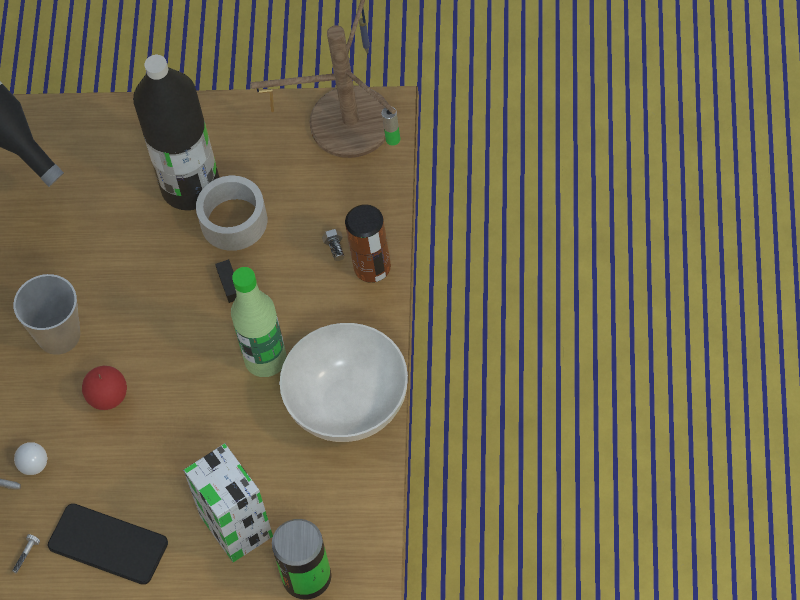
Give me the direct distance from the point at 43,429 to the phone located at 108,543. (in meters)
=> 0.21m.
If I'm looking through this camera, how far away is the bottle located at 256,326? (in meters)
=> 3.42m.
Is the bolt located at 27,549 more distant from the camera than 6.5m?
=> Nope.
